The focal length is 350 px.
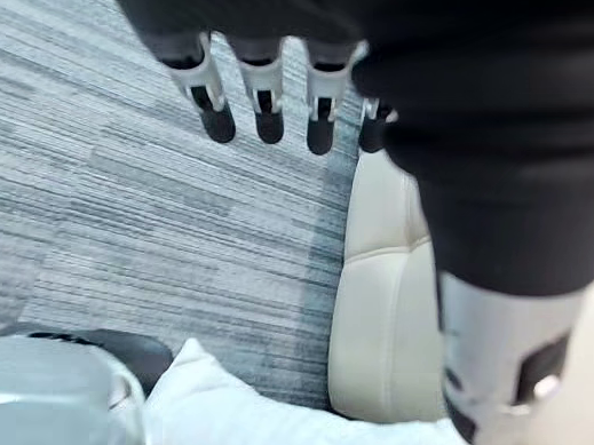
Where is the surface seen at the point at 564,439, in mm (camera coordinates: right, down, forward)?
(163, 132, 202)

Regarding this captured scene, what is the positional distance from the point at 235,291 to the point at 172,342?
0.10 meters

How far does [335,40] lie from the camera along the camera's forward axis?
73mm

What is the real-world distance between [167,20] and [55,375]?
0.17 m

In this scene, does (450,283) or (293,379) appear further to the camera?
(293,379)

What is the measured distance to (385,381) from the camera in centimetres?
34.9

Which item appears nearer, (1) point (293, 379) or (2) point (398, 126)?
(2) point (398, 126)

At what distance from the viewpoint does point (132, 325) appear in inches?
17.78

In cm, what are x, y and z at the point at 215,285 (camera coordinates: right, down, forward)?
(-11.6, 9.0, 50.7)

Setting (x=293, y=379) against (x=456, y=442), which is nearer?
(x=456, y=442)

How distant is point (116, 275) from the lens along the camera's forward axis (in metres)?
0.46

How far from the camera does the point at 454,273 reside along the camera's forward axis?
62 mm

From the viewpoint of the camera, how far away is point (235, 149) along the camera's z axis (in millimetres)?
575

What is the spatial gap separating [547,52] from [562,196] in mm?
19

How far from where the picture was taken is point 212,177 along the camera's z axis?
0.55 m

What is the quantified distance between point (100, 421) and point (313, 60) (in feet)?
0.62

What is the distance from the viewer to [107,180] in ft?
1.61

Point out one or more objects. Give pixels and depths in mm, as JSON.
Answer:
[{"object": "black ribbed cover", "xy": [492, 70], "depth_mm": 42}]
